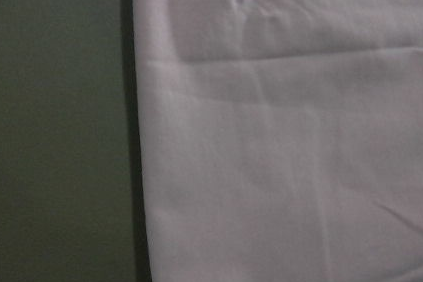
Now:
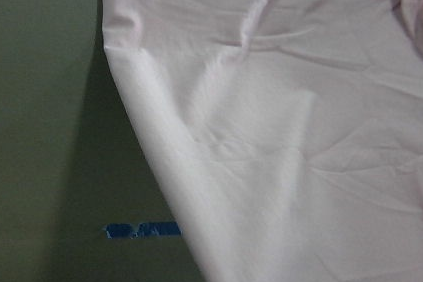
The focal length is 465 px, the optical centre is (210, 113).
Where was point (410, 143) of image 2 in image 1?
out of view
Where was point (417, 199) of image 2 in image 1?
out of view
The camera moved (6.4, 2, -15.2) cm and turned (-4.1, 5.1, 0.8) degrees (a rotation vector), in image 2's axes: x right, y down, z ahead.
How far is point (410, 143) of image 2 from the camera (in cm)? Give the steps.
Match in image 1: out of view, so can't triangulate
Estimated depth ≈ 38.5 cm
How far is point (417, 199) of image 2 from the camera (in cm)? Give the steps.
Match in image 1: out of view, so can't triangulate
Estimated depth ≈ 38.1 cm
